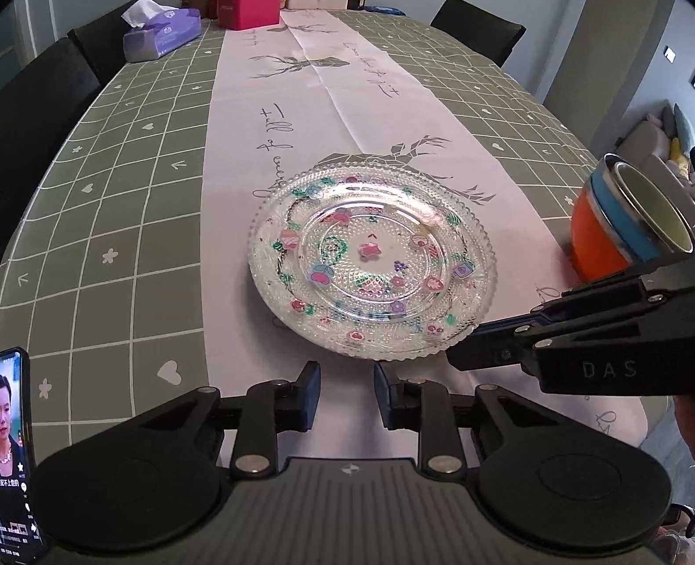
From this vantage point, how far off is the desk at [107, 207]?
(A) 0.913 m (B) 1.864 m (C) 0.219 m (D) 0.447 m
C
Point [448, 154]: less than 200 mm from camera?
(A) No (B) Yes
A
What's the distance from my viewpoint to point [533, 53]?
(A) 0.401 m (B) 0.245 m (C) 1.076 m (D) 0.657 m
C
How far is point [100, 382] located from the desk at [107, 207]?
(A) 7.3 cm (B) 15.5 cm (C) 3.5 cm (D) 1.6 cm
B
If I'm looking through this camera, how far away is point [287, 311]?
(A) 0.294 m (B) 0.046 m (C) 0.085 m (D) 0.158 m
D
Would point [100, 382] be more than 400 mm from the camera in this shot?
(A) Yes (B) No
B
